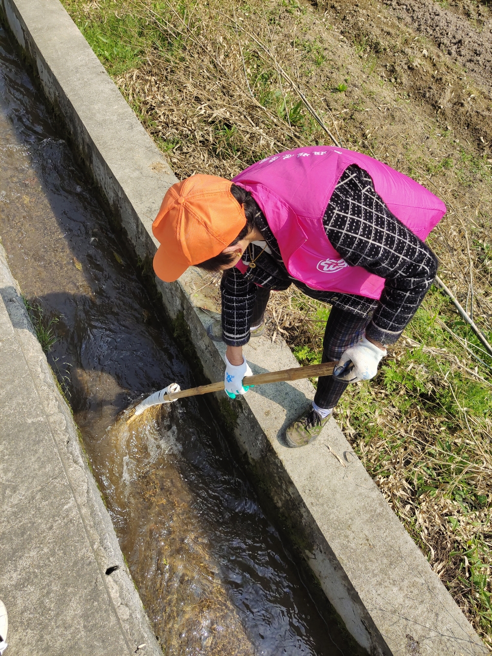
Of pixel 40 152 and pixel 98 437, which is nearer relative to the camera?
pixel 98 437

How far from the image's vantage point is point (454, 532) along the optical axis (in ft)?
7.63

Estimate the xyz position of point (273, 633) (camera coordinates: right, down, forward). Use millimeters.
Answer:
(135, 1507, 2229)

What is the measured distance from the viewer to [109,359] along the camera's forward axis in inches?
115

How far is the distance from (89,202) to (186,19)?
2.26 metres

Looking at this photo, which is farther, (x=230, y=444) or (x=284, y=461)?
(x=230, y=444)

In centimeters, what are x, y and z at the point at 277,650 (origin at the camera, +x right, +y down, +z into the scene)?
(15, 156, 219)

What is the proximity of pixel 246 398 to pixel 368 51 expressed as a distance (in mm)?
4305

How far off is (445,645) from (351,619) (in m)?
0.41

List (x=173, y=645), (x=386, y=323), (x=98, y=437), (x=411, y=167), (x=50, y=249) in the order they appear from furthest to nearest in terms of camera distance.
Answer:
(x=411, y=167), (x=50, y=249), (x=98, y=437), (x=173, y=645), (x=386, y=323)

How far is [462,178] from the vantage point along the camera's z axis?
13.1ft

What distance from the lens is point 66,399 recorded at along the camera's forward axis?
2672 millimetres

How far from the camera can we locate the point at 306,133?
391 cm

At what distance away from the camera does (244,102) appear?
396cm

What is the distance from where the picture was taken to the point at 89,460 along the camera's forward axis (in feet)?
8.28

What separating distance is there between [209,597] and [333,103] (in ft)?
13.6

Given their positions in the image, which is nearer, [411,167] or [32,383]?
[32,383]

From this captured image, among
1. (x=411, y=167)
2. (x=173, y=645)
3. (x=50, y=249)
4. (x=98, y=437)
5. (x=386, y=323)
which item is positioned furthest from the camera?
(x=411, y=167)

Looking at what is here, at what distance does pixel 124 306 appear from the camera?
3.14 meters

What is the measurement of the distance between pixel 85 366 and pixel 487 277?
2987mm

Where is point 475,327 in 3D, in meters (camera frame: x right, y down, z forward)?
(1.55, -0.01, 3.04)

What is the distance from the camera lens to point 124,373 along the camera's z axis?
2912 mm

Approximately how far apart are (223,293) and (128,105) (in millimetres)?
2366
